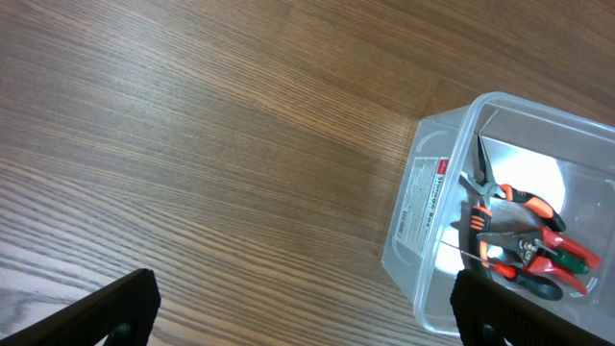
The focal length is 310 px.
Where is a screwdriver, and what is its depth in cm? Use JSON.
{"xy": [539, 284], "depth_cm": 33.5}
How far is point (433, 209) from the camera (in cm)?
23.5
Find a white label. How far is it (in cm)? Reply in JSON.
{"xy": [426, 179], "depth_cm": 26.2}
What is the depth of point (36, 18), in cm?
25.8
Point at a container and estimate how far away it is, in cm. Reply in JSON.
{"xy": [550, 147], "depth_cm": 34.5}
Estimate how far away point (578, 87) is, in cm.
34.4
